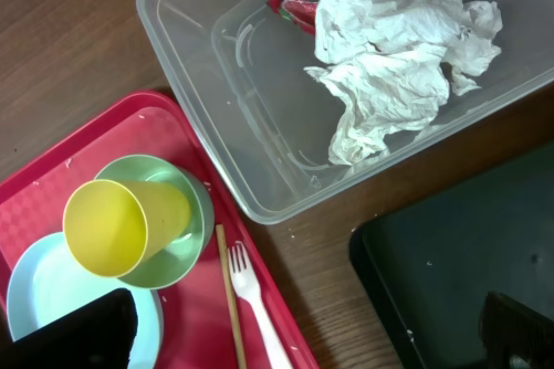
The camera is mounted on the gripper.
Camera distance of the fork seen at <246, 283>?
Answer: 33.8 cm.
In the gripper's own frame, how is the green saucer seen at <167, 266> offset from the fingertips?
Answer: Left by 12.9 cm, then down by 14.0 cm, then forward by 18.9 cm.
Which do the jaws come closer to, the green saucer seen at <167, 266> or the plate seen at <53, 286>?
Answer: The green saucer.
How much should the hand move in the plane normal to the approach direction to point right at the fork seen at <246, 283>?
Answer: Left by 5.9 cm, then down by 16.1 cm.
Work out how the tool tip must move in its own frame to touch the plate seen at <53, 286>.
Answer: Left by 28.1 cm, then down by 20.2 cm, then forward by 23.1 cm.
